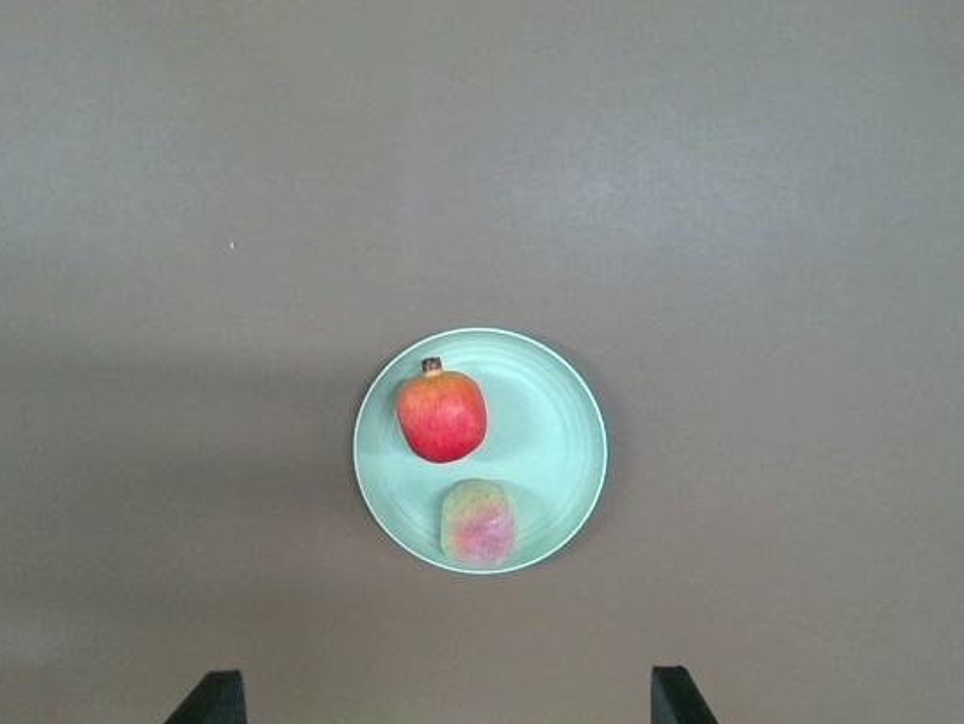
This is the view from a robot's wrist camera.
How far does the TCP still need to travel forward to reach the level of the pomegranate @ (441,409)? I need it in inches. Round it. Format: JSON
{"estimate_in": 16}

How far do the fingertips need to slide left or right to match up with the pomegranate @ (441,409)? I need it in inches. Round it. Format: JSON Use signs: + is left.
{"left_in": 1}

